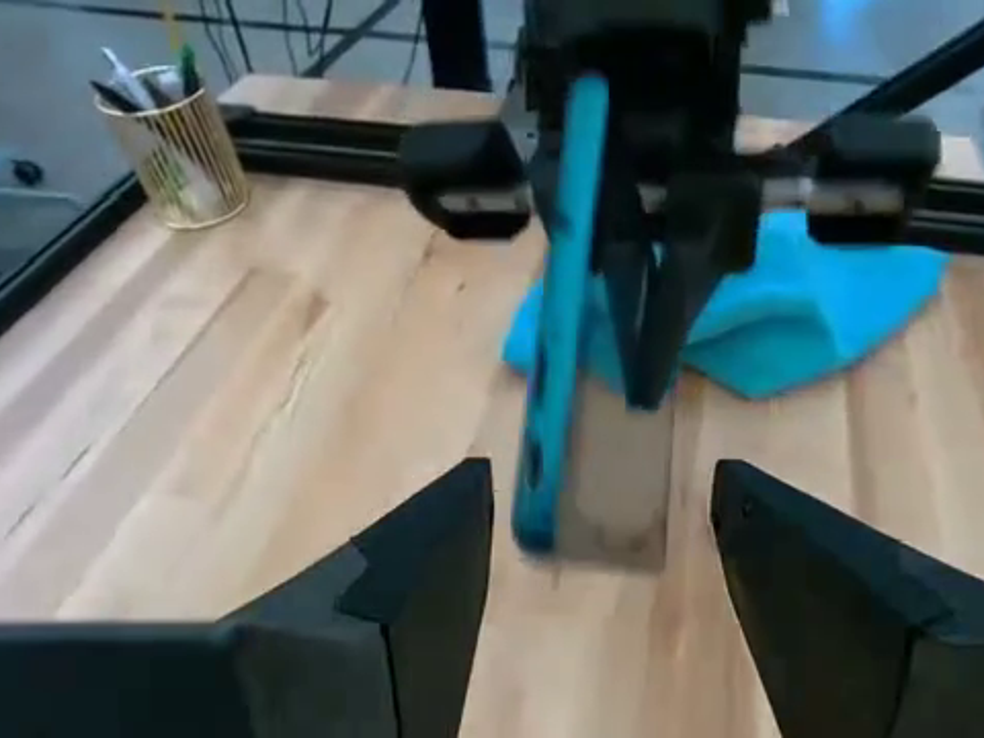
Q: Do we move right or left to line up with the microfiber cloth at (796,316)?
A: I'm going with right.
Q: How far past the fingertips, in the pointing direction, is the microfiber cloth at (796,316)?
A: Around 30.0 centimeters forward.
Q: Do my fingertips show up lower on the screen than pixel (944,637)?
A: No.
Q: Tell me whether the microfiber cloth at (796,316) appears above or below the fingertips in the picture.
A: The microfiber cloth at (796,316) appears above the fingertips in the picture.
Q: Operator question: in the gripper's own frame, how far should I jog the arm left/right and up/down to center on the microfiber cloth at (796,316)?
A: Move the gripper 14.1 centimeters right and 4.9 centimeters down.
